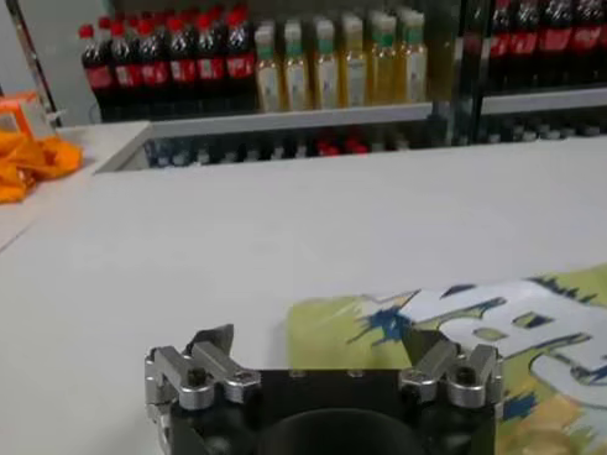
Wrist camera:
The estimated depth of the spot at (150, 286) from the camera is 34.4 centimeters.
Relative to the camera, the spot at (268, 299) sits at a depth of 31.9 centimeters.
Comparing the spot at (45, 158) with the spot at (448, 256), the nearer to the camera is the spot at (448, 256).
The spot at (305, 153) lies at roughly 118.4 centimeters from the camera.
